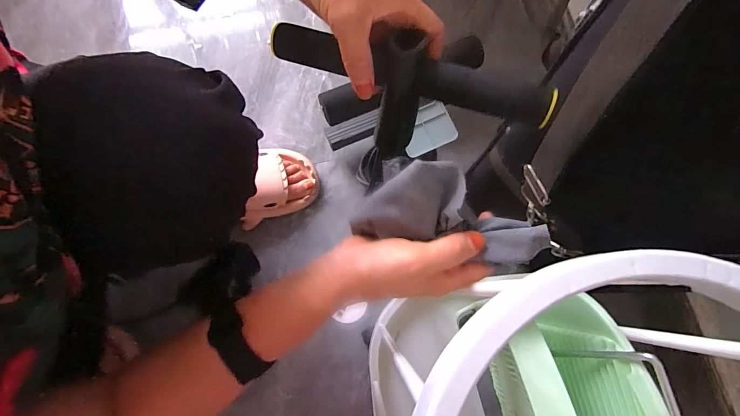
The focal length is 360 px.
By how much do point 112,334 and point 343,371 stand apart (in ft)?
1.19

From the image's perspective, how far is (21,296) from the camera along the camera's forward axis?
214 mm

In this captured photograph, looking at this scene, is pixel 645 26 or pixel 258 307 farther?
pixel 258 307

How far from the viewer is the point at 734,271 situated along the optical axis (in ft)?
0.57

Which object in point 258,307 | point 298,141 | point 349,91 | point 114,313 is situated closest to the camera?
point 258,307

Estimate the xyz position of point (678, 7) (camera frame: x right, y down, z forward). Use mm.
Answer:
(156, -102, 183)

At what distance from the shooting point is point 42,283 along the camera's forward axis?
228 millimetres

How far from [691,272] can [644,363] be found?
159 millimetres

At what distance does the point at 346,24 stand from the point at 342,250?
6.59 inches

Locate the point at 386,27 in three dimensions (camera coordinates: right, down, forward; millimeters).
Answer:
(13, -140, 280)

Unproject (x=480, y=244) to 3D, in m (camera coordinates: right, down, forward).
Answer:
(0.084, 0.028, 0.276)

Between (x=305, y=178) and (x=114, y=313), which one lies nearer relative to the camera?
(x=114, y=313)

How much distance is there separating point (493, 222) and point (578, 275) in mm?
119

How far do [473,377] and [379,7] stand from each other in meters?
0.24

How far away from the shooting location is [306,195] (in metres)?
0.62

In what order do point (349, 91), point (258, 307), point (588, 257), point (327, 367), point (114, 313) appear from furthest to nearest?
1. point (327, 367)
2. point (349, 91)
3. point (114, 313)
4. point (258, 307)
5. point (588, 257)

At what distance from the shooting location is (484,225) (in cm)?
29.0

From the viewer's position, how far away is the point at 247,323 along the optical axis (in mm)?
275

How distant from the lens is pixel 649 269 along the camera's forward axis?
0.17 meters

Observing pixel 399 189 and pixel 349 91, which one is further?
pixel 349 91

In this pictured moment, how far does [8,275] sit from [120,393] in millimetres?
116

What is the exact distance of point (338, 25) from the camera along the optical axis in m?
0.25

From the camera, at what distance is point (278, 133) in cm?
65.8
